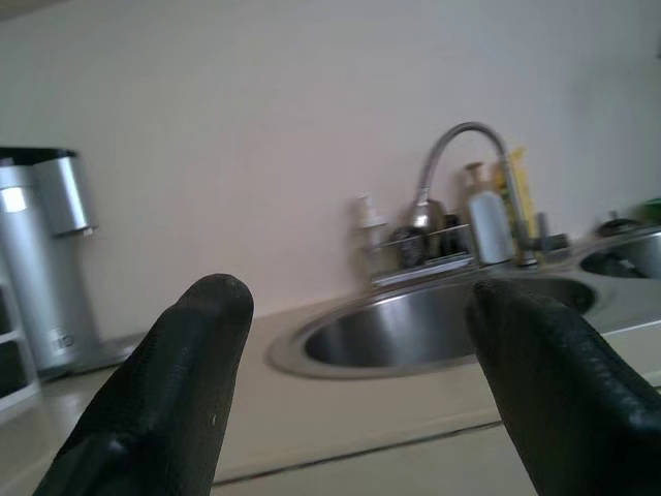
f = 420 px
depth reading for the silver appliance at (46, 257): 74.0 cm.
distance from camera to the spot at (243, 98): 83.0 cm.
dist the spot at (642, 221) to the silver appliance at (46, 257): 109.7 cm.
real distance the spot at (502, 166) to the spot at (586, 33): 36.1 cm.
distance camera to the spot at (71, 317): 76.9 cm.
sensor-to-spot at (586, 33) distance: 81.1 cm.
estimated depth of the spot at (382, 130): 82.5 cm.
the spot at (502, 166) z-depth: 70.6 cm.
